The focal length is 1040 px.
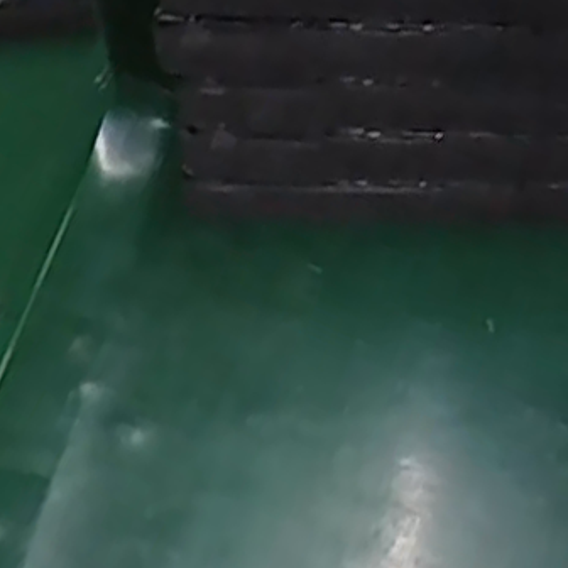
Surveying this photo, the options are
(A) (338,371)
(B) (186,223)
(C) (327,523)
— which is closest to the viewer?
(C) (327,523)

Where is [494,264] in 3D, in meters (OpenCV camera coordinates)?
(0.096, -0.009, 0.469)

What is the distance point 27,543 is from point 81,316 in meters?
0.106

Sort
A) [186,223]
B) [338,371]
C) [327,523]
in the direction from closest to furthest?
[327,523], [338,371], [186,223]

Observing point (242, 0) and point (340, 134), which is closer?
point (242, 0)

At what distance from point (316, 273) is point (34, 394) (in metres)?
0.133

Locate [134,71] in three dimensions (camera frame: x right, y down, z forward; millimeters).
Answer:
(-78, -111, 542)

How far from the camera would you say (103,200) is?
1.708ft

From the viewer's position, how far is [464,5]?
1.330 feet

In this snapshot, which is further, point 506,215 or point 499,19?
point 506,215

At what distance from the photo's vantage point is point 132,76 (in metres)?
0.546

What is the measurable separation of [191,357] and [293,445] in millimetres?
63

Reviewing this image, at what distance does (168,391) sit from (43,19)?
30.3cm

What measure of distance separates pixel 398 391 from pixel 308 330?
0.166ft

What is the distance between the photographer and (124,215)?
50.8 centimetres

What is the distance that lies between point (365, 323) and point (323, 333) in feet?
0.063

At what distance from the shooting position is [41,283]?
492 millimetres

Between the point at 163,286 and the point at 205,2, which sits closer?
the point at 205,2

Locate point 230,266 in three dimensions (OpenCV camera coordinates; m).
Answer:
(-0.025, -0.009, 0.487)

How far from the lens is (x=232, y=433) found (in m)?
0.430

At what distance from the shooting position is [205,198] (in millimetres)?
496

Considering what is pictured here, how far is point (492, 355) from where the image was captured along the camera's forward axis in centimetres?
44.2

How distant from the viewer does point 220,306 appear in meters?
0.474
